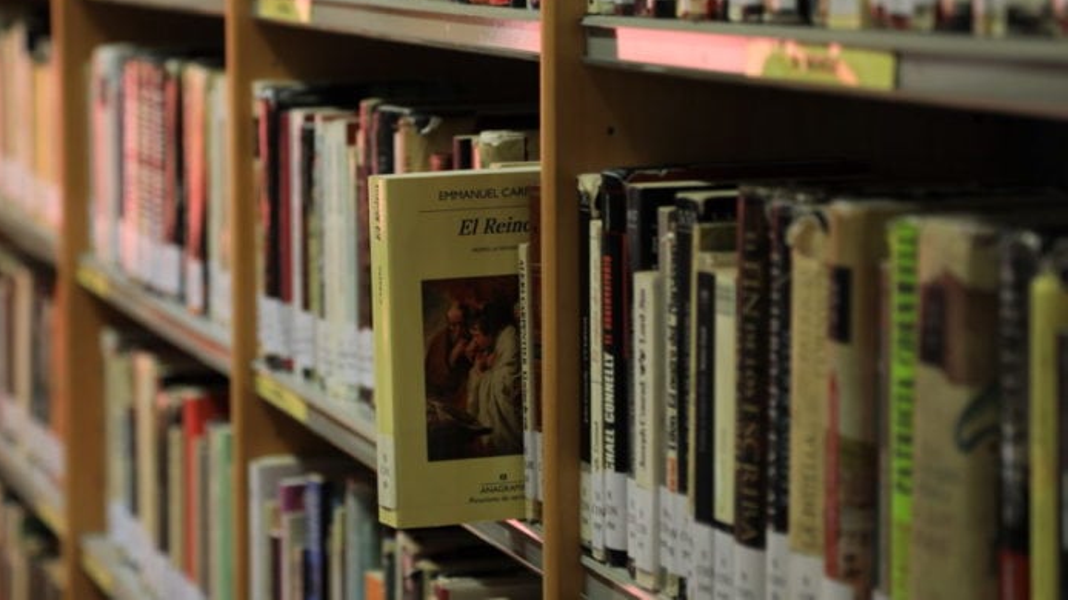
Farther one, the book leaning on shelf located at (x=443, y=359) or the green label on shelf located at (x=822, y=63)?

The book leaning on shelf

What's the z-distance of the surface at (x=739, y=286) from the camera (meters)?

1.56 m

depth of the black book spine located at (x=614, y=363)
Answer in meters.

1.68 m

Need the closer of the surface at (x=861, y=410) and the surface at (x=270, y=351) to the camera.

The surface at (x=861, y=410)

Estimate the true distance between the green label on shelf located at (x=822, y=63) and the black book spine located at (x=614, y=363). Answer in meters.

0.28 m

